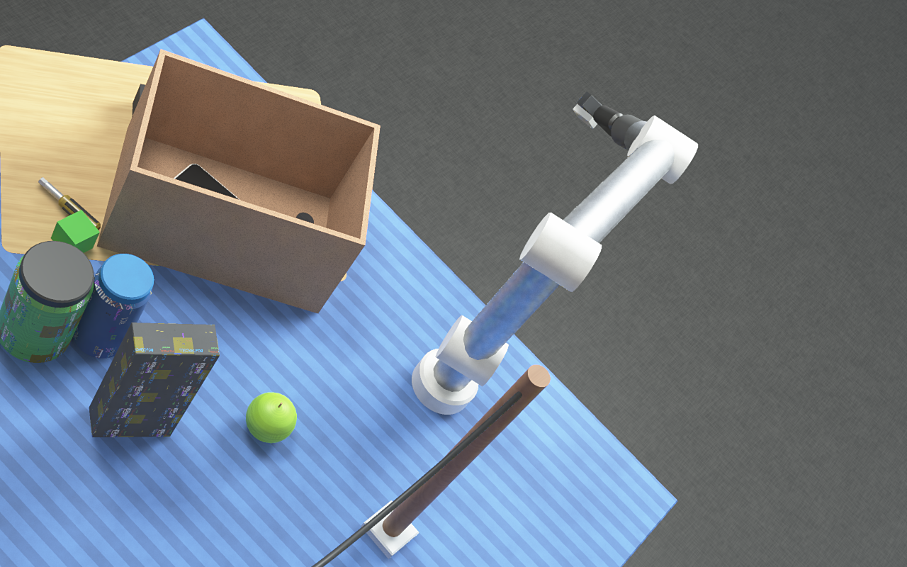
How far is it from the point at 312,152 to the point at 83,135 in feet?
0.989

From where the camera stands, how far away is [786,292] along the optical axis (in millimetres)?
3568

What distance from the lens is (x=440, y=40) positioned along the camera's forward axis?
352.3 centimetres

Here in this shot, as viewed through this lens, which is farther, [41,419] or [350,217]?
[350,217]

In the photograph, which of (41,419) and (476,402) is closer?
(41,419)

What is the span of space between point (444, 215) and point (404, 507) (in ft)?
4.954

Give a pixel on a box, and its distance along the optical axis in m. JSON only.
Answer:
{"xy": [153, 379], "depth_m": 1.662}

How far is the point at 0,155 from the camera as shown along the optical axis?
75.10 inches

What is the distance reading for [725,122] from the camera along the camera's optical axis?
12.491 feet

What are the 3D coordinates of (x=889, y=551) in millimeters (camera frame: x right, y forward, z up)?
(954, 3270, -585)

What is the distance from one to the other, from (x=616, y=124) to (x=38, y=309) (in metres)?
0.864

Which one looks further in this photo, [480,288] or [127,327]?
[480,288]

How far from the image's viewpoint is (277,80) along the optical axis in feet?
10.632

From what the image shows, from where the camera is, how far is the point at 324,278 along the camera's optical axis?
192.2cm

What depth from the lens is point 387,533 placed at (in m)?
1.835

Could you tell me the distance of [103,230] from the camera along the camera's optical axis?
187.7cm

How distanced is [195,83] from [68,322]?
0.384 m

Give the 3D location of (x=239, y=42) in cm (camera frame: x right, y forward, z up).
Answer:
(-46.6, 325.2, 52.5)
